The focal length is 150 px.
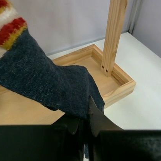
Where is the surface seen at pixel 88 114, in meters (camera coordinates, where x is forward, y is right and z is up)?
(0.098, 0.006, -0.022)

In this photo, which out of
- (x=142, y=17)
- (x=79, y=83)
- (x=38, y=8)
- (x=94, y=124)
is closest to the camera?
(x=94, y=124)

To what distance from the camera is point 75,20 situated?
61.9 cm

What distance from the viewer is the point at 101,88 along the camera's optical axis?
20.07 inches

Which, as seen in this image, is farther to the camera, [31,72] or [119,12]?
[119,12]

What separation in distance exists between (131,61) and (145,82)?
0.115m

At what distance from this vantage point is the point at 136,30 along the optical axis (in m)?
0.752

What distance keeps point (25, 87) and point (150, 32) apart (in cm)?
72.8

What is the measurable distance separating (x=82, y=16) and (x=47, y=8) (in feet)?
0.503

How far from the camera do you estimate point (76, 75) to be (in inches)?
5.32

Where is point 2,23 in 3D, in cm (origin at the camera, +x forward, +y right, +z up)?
(7.7, -4.0, 2.9)

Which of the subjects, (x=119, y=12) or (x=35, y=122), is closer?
(x=119, y=12)

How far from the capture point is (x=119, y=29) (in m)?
0.403

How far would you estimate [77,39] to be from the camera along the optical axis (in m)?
0.689

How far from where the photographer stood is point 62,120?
0.087 m

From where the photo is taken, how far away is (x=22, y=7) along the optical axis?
0.496 metres

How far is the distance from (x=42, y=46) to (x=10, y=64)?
58.5 centimetres
